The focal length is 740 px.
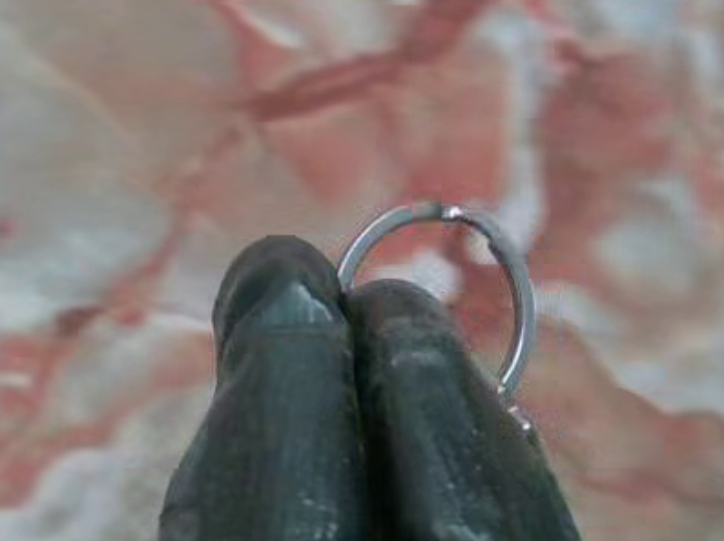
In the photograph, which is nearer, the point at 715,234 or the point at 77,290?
the point at 77,290

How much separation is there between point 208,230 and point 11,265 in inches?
2.25

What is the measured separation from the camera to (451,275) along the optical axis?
0.784ft

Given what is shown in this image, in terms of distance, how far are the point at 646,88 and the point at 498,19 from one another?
0.053 meters

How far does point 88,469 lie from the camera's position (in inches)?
9.28

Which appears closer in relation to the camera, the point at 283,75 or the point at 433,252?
the point at 283,75

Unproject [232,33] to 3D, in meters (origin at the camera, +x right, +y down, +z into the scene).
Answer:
(-0.034, -0.062, 0.191)

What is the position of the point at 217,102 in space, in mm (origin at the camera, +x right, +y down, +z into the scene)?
(-40, -45, 197)

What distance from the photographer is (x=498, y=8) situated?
206 millimetres

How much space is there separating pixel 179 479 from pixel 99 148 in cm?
15.4

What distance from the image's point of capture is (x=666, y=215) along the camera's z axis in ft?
0.819

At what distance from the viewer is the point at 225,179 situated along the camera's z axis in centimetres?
20.7

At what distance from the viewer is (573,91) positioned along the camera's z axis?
0.730 ft

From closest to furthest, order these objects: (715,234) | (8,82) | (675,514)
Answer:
1. (8,82)
2. (715,234)
3. (675,514)

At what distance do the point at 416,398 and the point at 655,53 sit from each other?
0.192 metres

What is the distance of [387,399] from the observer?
0.217 ft

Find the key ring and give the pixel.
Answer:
[489, 277]

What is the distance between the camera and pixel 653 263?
25.7cm
